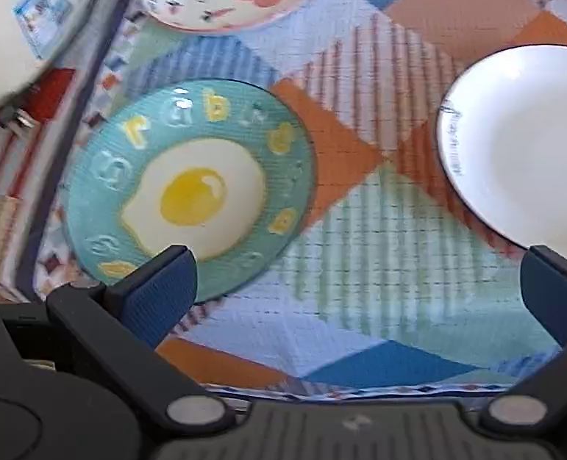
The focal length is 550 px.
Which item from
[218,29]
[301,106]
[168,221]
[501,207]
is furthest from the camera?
[218,29]

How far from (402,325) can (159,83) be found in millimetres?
311

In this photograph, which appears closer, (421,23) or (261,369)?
(261,369)

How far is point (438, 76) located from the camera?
44.8 centimetres

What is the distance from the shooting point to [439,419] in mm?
63

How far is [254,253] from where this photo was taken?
0.384 metres

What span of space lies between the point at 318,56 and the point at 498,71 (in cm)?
16.4

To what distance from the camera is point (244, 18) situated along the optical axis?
1.698ft

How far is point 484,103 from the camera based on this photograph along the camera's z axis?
0.402 m

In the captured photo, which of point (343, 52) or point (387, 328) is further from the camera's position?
point (343, 52)

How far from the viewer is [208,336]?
1.325 ft

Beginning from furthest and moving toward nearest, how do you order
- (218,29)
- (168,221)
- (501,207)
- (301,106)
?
(218,29), (301,106), (168,221), (501,207)

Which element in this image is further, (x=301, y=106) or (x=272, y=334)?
(x=301, y=106)

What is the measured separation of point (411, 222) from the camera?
38.8 centimetres

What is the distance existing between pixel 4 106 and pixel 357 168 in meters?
0.349

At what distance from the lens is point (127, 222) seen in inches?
16.51

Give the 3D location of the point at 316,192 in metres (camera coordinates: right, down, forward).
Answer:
(0.025, -0.028, 0.414)

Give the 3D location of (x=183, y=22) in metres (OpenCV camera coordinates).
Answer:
(-0.106, -0.206, 0.525)

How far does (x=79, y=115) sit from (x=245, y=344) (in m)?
0.270

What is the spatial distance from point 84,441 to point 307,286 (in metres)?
0.321

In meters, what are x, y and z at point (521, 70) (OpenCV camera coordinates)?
(0.194, -0.127, 0.406)

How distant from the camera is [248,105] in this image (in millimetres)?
438

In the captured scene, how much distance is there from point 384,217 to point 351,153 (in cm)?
6.3
